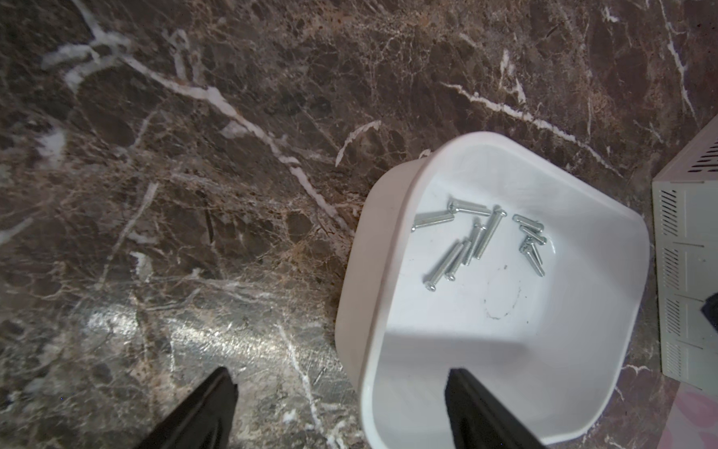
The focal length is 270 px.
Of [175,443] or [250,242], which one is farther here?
[250,242]

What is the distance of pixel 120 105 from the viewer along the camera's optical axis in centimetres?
11.7

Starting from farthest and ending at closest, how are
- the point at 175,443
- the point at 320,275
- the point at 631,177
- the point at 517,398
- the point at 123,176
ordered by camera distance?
the point at 631,177 → the point at 517,398 → the point at 320,275 → the point at 123,176 → the point at 175,443

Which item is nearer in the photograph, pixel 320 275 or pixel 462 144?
pixel 462 144

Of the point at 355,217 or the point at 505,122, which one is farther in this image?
the point at 505,122

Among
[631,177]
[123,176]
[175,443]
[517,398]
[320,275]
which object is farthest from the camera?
[631,177]

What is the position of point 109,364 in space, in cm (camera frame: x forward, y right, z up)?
(12.5, -12.4, -6.5)

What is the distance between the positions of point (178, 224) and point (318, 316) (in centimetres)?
9.6

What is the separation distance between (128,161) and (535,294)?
0.33 metres

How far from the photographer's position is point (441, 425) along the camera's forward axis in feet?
0.55

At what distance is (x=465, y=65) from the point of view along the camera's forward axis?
0.673 feet

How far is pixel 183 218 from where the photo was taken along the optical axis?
0.437ft

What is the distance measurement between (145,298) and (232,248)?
0.05 meters

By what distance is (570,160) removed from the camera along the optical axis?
27.9cm

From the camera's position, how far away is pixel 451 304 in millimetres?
225

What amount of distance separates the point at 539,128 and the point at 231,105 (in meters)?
0.25

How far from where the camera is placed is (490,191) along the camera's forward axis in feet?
0.70

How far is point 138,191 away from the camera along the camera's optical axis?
123 mm

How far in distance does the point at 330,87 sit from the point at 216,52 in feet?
0.20

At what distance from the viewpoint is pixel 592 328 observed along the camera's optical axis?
0.24m

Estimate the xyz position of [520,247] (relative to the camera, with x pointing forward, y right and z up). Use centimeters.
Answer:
(25.4, 14.5, -1.9)

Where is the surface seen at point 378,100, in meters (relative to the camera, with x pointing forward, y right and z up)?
(0.176, 0.012, 0.074)

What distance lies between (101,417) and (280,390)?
90 millimetres
